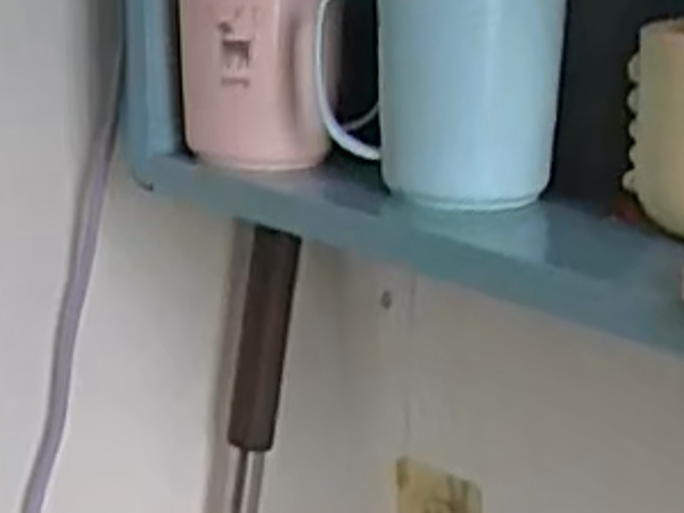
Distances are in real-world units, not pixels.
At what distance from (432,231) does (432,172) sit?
0.081 ft

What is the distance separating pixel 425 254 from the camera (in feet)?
1.808

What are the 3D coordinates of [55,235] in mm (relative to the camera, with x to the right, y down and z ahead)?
(-227, -16, 1073)

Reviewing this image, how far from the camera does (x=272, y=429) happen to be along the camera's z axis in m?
0.807

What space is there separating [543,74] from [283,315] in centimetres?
26.8

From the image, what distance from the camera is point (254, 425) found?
0.794m

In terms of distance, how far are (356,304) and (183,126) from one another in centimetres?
18.9

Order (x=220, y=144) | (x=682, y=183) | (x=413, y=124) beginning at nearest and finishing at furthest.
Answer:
1. (x=682, y=183)
2. (x=413, y=124)
3. (x=220, y=144)

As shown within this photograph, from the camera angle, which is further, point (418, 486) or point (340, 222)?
point (418, 486)

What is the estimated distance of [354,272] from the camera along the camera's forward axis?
75.0 cm

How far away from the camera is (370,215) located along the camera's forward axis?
1.834ft

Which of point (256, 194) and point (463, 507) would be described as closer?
point (256, 194)

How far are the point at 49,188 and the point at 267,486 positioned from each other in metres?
0.316

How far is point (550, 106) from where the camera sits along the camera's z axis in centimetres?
55.7

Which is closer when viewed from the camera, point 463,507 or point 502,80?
point 502,80

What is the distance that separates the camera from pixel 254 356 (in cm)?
76.3

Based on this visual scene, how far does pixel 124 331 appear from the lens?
2.480ft

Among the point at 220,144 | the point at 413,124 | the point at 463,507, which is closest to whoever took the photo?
the point at 413,124

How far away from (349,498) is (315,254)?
18.4 centimetres

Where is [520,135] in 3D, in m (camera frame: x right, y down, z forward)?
(0.073, -0.049, 0.555)

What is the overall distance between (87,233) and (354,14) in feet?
0.681

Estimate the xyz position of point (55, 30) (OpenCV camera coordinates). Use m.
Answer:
(-0.175, -0.138, 0.827)

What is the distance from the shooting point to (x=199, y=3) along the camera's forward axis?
1.926 ft
